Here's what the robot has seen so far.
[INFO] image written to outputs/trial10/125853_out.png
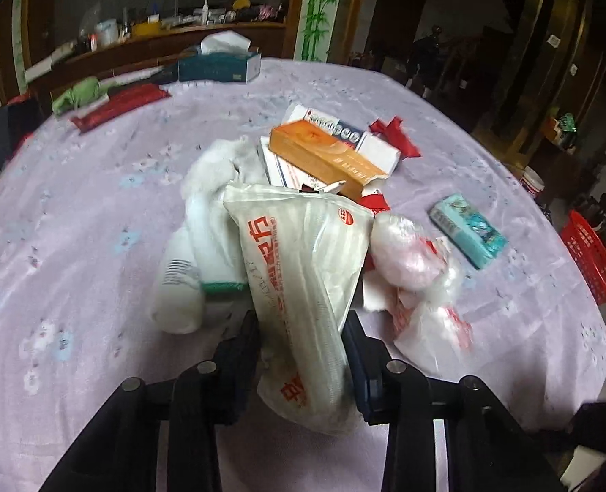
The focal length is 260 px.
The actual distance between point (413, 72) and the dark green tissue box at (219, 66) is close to 326 centimetres.
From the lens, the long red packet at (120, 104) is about 29 centimetres away.
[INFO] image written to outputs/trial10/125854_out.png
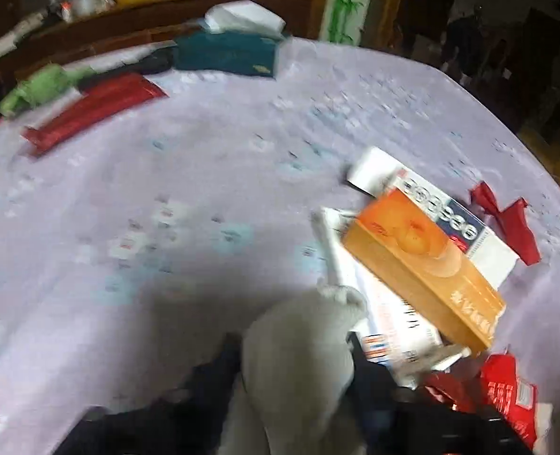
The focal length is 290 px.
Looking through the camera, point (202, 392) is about 7 centimetres away.
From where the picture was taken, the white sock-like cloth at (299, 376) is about 8 centimetres away.
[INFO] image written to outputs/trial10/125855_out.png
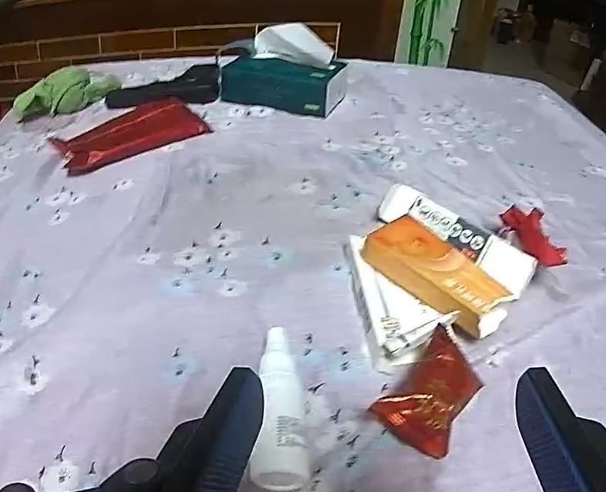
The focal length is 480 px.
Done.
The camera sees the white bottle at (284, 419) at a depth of 22 centimetres.
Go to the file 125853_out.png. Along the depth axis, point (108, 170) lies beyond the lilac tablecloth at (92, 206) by 3 centimetres.
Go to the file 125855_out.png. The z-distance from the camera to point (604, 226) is 41 centimetres.
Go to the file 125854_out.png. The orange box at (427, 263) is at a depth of 13 centimetres.
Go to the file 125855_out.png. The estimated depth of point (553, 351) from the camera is 29 centimetres.
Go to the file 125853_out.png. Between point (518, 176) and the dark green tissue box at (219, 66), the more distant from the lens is point (518, 176).
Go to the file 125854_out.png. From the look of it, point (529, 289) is 17 centimetres from the camera.
